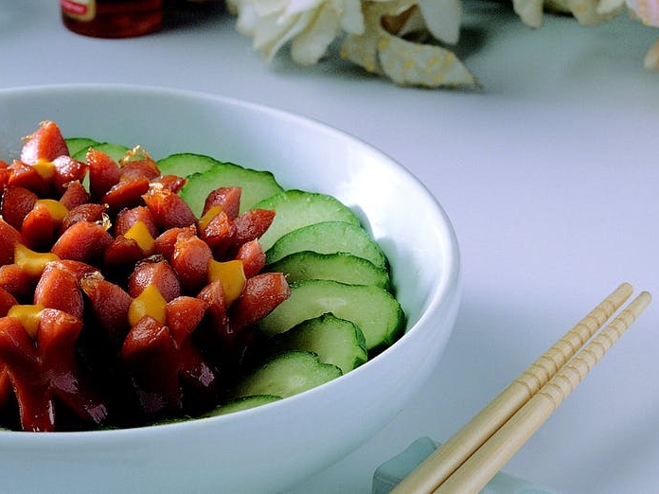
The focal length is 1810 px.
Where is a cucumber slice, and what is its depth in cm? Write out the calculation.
Position in the image: (343, 307)
Opposite edges: (277, 306), (405, 317)
Size in the image = sqrt((405 - 277)^2 + (317 - 306)^2) = 128 px
Physical size: about 3.5 cm
Depth = focal length * physical size / size in the image = 1810 * 3.5 / 128 = 49.5 cm
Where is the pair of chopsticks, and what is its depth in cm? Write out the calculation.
Position in the image: (524, 404)
Opposite edges: (392, 493), (649, 292)
Size in the image = sqrt((649 - 392)^2 + (493 - 292)^2) = 326 px
Physical size: about 8.3 cm
Depth = focal length * physical size / size in the image = 1810 * 8.3 / 326 = 46.1 cm
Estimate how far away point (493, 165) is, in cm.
69.1
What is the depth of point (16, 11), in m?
0.901
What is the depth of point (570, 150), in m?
0.707
